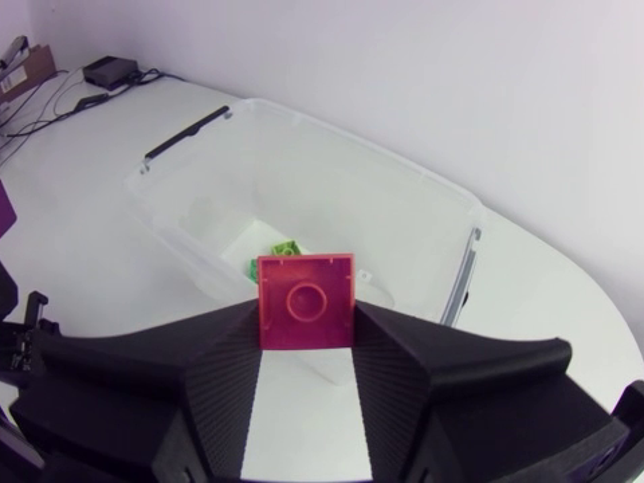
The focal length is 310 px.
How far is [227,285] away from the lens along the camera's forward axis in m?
0.19

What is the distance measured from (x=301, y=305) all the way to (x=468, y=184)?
528 millimetres

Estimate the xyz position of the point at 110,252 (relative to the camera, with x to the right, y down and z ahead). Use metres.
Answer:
(-0.308, 0.021, 0.369)

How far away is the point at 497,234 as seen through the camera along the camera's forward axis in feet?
1.57

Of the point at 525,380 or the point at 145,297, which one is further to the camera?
the point at 145,297

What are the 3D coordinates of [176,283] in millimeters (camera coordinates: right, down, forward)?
(-187, 56, 360)

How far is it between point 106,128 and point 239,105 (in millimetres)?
500

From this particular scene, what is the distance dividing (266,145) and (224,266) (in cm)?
20.2

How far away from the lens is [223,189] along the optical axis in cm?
34.6

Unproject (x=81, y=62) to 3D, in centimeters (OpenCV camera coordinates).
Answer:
(-115.6, -84.8, 92.7)

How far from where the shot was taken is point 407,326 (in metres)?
0.07

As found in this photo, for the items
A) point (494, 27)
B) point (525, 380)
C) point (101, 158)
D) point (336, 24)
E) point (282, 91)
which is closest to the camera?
point (525, 380)

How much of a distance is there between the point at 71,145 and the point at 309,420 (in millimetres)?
731

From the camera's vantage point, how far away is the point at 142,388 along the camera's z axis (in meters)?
0.04

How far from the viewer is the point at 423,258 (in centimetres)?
31.9

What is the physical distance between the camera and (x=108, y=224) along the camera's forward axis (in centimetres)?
39.7

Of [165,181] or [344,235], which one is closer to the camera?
[165,181]

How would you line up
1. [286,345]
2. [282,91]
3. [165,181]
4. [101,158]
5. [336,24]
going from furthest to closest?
[282,91] → [101,158] → [336,24] → [165,181] → [286,345]

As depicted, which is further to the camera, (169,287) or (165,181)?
(169,287)

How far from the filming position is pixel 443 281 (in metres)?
0.25

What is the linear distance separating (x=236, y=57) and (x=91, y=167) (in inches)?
15.66

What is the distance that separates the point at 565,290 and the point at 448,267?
371mm

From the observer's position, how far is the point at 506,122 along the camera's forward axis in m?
0.41
